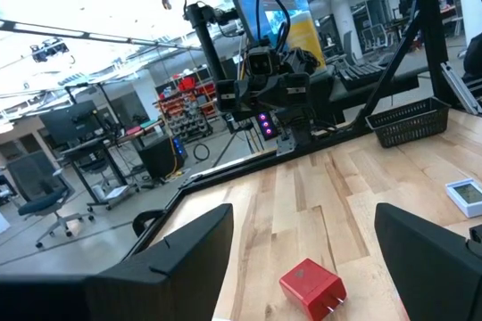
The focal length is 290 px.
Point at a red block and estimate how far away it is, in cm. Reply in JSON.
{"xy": [311, 287], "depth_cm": 28.9}
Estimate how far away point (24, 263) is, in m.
3.492
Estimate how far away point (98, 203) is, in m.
4.288
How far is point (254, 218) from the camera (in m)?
0.537
